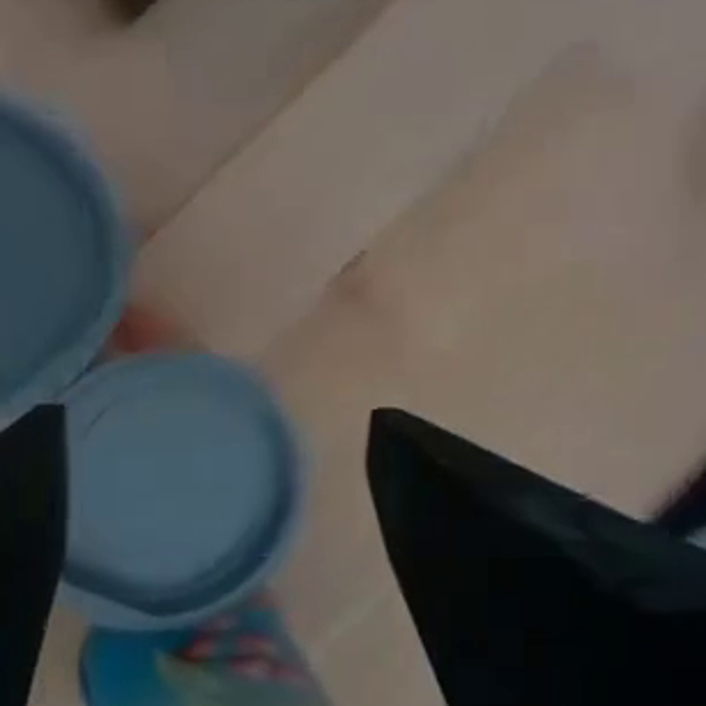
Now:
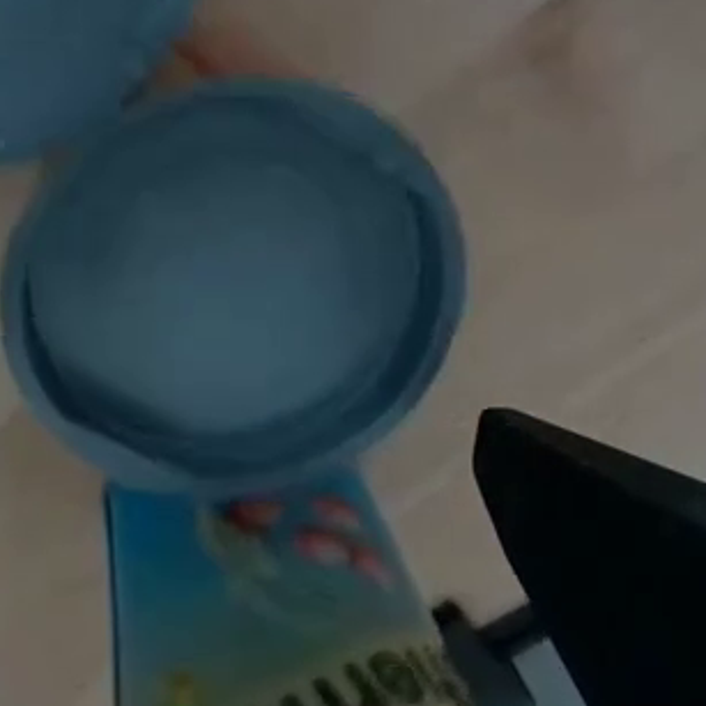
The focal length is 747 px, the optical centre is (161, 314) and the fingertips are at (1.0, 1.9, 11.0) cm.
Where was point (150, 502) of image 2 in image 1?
[122, 642]
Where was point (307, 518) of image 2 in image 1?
[235, 651]
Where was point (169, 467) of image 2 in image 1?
[135, 611]
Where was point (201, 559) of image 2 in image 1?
[161, 684]
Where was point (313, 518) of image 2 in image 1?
[240, 650]
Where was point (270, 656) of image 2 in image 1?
out of view
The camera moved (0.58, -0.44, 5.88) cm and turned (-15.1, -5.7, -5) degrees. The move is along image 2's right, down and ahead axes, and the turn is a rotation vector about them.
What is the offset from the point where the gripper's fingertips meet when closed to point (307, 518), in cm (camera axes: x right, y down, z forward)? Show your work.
Same point in image 1: (235, 651)
Lens distortion: small
With the camera's turn undone = (235, 651) rotated by (15.1, 5.7, 5) degrees = (283, 445)
Disparity in y = 445 - 518 = -73 px
Pixels from centre = 445 - 314 = 131 px
Depth = (focal length * move down - pixels from centre * move ahead) / disparity = (747 * (-0.44) - 131 * 5.88) / (-73) = (-328.68 - 770.28) / (-73) = -1098.96 / (-73) = 15.1 cm
Right of the camera = (x - centre x) * depth / focal length = (307 - 161) * 15.1 / 747 = 3.0 cm
Down from the camera = (y - centre y) * depth / focal length = (518 - 314) * 15.1 / 747 = 4.1 cm
From the fingertips = (right, down, depth) - fingertips = (3.0, 4.1, 15.1) - (1.0, 1.9, 11.0) = (2.0, 2.2, 4.1) cm
Between the fingers? no
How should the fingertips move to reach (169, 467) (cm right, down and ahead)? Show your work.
Same point in image 1: (135, 611)
Lens distortion: small
With the camera's turn undone = (135, 611) rotated by (15.1, 5.7, 5) degrees = (193, 400)
Disparity in y = 400 - 467 = -67 px
Pixels from centre = 400 - 314 = 86 px
Depth = (focal length * move down - pixels from centre * move ahead) / disparity = (747 * (-0.44) - 86 * 5.88) / (-67) = (-328.68 - 505.68) / (-67) = -834.36 / (-67) = 12.5 cm
Right of the camera = (x - centre x) * depth / focal length = (169 - 161) * 12.5 / 747 = 0.1 cm
Down from the camera = (y - centre y) * depth / focal length = (467 - 314) * 12.5 / 747 = 2.6 cm
From the fingertips = (right, down, depth) - fingertips = (0.1, 2.6, 12.5) - (1.0, 1.9, 11.0) = (-0.9, 0.7, 1.5) cm
Between the fingers? maybe
